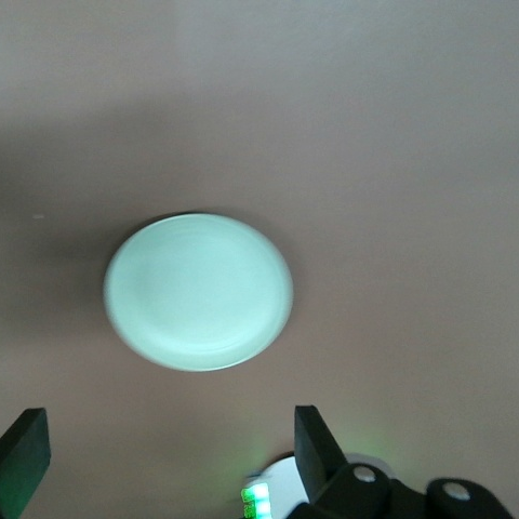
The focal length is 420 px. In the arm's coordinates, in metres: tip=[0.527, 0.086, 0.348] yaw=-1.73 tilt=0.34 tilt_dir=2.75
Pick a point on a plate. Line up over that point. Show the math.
Plate: pixel (198, 289)
Going straight down, the gripper lands at: (210, 180)
Gap right in the picture ≈ -0.015 m
Gap up in the picture ≈ -0.138 m
Picture right, in the arm's axes = (cos(yaw), sin(yaw)) = (cos(-1.73), sin(-1.73)) = (-0.159, -0.987)
Picture up, in the arm's axes = (-sin(yaw), cos(yaw)) = (0.987, -0.159)
Move = gap right × picture right + gap up × picture up = -0.015 × (-0.159, -0.987) + (-0.138) × (0.987, -0.159) = (-0.134, 0.037) m
Target = tip + move = (0.527, 0.086) + (-0.134, 0.037) = (0.393, 0.123) m
Distance to move = √((-0.134)² + 0.037²) = 0.139 m
Already lined up (within 0.02 m)? 0.139 ≥ 0.02, so no
